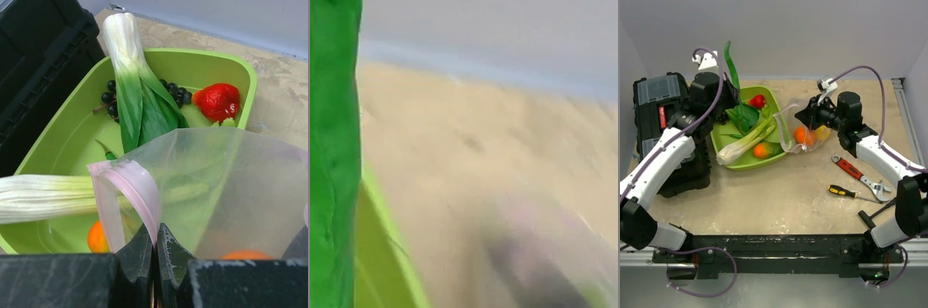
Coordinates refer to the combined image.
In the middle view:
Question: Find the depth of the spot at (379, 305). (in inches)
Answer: 16.5

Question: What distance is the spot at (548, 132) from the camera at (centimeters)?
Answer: 66.4

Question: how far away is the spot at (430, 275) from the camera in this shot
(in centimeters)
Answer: 51.4

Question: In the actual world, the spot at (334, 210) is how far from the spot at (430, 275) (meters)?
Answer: 0.405

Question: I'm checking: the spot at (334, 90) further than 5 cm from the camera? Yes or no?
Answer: yes

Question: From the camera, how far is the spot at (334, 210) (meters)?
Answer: 0.119

